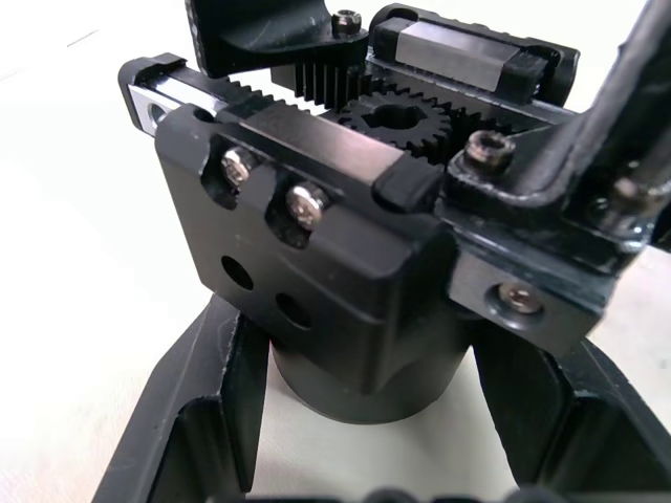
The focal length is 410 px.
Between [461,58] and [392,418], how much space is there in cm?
7.4

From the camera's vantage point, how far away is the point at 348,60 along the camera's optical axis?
7.0cm

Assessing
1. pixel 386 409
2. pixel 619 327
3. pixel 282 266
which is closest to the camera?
pixel 282 266

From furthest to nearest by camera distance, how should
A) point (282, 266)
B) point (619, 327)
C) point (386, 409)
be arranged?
point (619, 327), point (386, 409), point (282, 266)

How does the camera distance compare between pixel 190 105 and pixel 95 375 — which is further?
pixel 95 375

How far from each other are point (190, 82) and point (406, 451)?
8.6 cm

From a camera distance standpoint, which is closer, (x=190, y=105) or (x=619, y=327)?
(x=190, y=105)

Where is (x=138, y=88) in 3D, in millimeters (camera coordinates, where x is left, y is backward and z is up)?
(32, -65, 27)

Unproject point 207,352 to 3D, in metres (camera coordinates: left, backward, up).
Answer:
(0.020, -0.062, -0.015)

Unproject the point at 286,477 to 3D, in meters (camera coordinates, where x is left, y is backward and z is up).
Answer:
(0.010, -0.087, -0.048)

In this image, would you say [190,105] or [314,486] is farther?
[314,486]

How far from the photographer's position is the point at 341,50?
6.8 centimetres

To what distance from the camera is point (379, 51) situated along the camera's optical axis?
0.071m

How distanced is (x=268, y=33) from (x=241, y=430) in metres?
0.063

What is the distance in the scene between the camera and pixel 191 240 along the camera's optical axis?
0.198 feet

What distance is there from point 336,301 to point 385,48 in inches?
1.85

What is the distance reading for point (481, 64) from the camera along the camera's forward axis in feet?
0.206

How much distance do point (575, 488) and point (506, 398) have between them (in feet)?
0.053

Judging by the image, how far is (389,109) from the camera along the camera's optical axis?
0.212 ft

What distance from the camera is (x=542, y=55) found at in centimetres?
6.5

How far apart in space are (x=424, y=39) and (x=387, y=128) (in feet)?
0.059

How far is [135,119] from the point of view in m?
0.071

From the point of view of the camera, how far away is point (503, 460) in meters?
0.089
